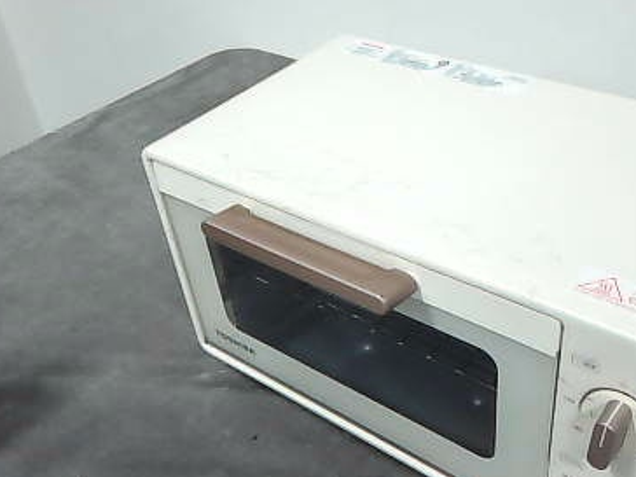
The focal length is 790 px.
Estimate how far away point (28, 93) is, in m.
1.580
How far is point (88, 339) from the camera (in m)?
0.679
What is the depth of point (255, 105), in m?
0.533
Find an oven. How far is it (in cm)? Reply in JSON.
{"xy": [481, 252], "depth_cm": 39.0}
